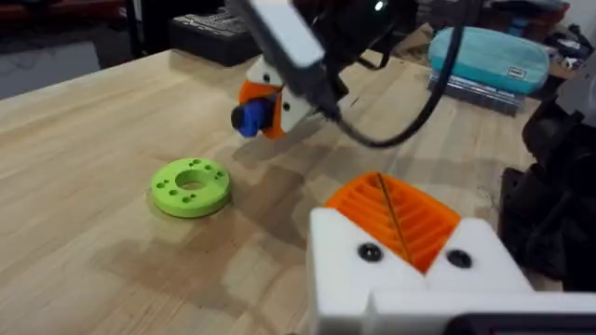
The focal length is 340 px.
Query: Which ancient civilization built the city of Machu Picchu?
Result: Machu Picchu was built by the Inca civilization.
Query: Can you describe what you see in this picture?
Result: A wooden table holds a round green disc with holes, with a white and orange gripper in the foreground, another robot arm behind it, and a teal case and other items further back.
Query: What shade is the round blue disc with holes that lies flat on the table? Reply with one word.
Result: Green
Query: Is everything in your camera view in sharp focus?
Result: No, the image is somewhat soft, and the parts closest to the camera are blurry.
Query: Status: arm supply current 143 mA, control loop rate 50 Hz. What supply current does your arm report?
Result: 143 mA
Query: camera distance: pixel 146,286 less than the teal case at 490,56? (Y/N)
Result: Y
